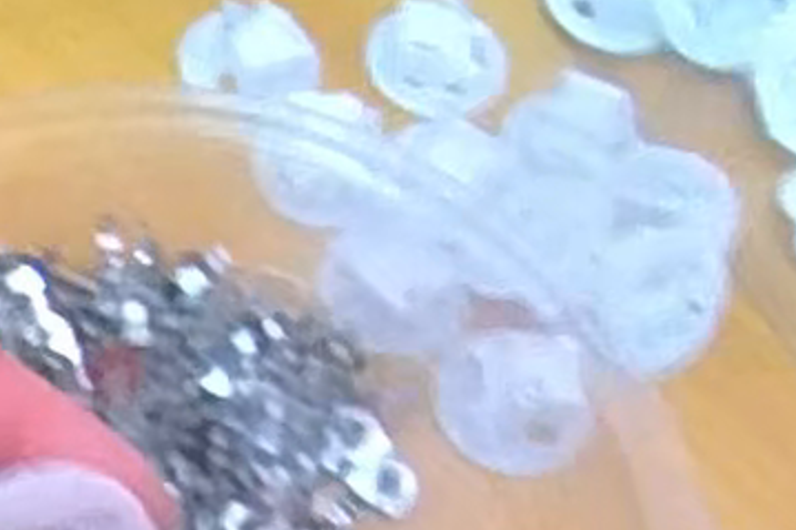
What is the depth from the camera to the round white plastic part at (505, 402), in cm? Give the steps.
Edge pixels: (436, 408), (593, 409)
Real span across the line of sight ≈ 3.2 cm
Apparent span = √((593 - 436)² + (409 - 408)²) = 157 px
Focal length ≈ 1620 px
Depth = focal length × real span / apparent span = 1620 × 3.2 / 157 = 33.0 cm
